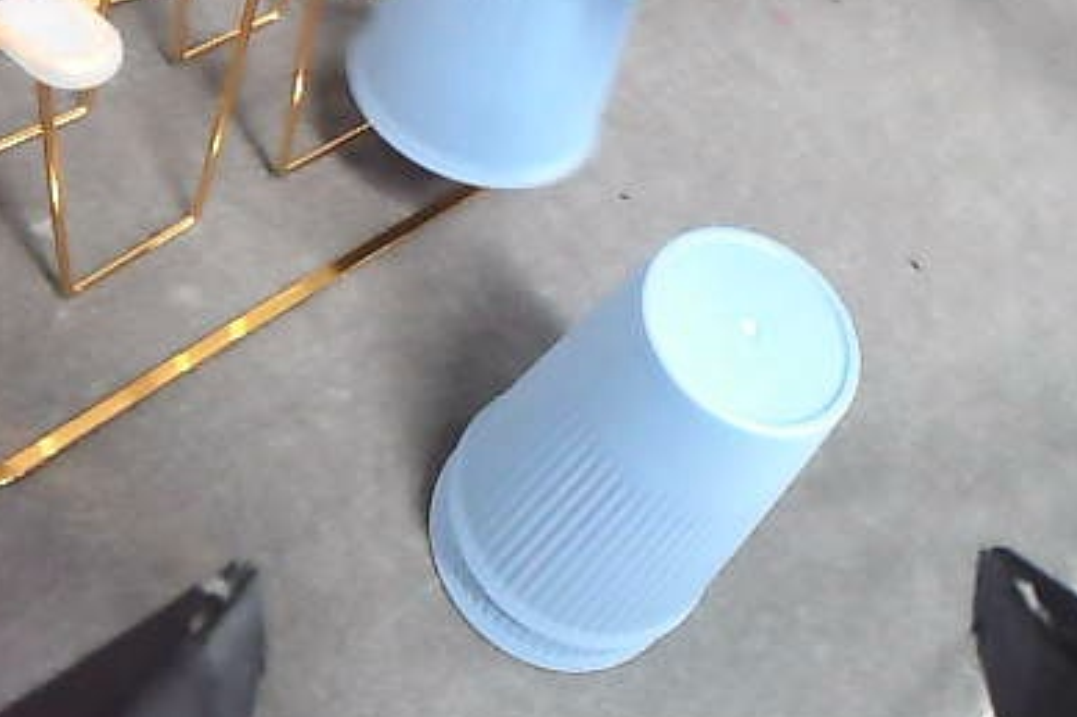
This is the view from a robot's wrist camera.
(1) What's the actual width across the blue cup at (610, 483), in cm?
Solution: 7.0 cm wide.
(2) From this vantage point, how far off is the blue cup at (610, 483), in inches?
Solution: 11.8 in, roughly.
